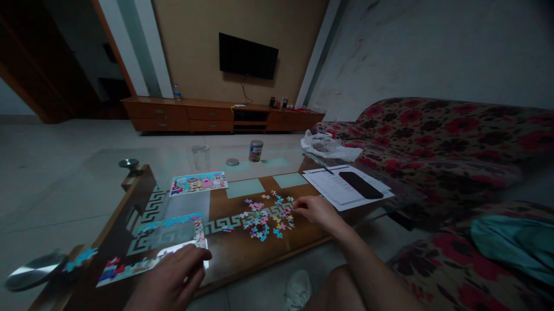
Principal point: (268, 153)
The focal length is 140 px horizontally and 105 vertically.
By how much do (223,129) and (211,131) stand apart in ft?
0.484

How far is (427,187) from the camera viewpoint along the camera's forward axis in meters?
0.737

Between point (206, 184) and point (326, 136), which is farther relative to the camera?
point (326, 136)

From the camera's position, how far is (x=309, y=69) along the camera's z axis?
1.923 meters

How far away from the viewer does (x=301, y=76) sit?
2010 mm

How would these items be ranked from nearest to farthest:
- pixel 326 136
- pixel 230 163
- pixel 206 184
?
pixel 206 184 → pixel 230 163 → pixel 326 136

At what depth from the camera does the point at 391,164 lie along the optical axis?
0.854 meters

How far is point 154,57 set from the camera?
1.250 m

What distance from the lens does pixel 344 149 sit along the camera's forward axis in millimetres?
736

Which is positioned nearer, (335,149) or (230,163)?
(230,163)

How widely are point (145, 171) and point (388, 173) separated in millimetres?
1319

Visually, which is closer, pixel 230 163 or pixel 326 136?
pixel 230 163

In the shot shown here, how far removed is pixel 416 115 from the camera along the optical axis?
3.632 feet

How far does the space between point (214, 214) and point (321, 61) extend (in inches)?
101.76

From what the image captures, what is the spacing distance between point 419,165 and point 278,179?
81.4 centimetres

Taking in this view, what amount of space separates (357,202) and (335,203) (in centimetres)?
8.1

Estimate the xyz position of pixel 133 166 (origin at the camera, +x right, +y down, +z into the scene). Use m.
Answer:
(-0.513, 0.067, 0.514)

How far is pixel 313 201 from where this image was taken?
29.3 cm

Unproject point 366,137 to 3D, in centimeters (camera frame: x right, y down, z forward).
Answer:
(95.4, -20.2, 130.2)

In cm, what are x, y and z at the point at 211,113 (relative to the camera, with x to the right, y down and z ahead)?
(-64.4, -59.8, 153.4)

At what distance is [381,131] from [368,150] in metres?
0.531

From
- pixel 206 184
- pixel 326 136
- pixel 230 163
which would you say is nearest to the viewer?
pixel 206 184

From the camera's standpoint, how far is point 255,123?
1824mm
